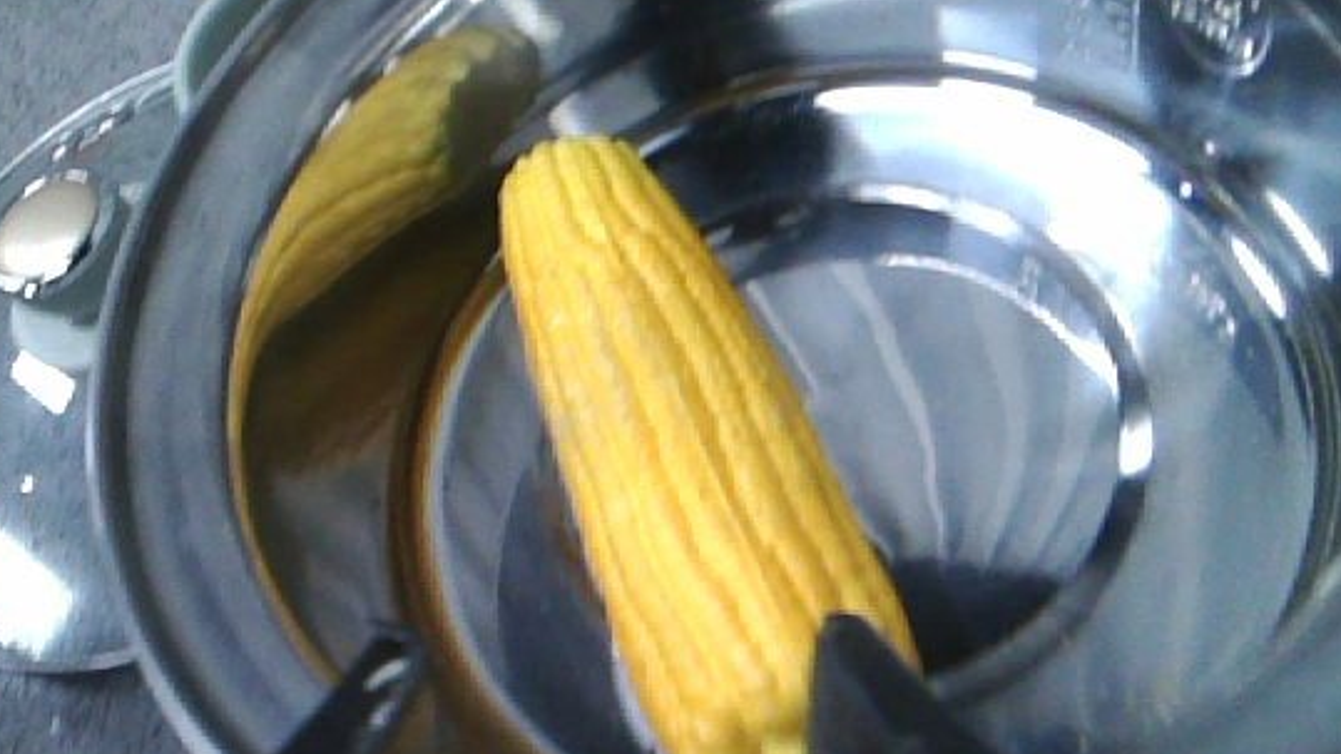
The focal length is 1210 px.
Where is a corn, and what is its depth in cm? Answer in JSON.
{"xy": [725, 541], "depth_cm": 18.8}
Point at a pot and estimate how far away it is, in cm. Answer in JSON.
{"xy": [1011, 93], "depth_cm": 26.4}
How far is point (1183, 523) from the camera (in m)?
0.243
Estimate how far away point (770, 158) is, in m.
0.292
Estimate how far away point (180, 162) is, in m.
0.229
